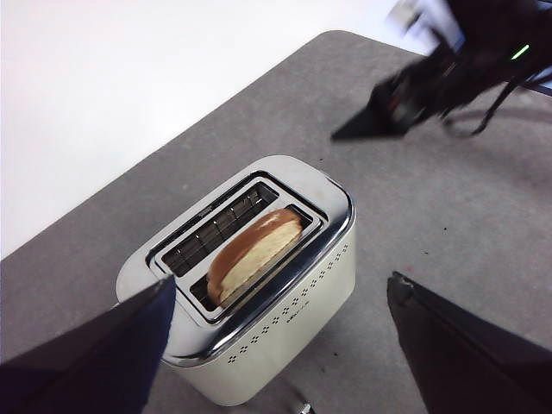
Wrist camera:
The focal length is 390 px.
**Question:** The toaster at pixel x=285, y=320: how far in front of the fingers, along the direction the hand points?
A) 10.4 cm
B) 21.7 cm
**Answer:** B

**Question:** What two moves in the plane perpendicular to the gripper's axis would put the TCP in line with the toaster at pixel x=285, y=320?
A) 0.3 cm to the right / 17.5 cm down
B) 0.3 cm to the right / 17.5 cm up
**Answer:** A

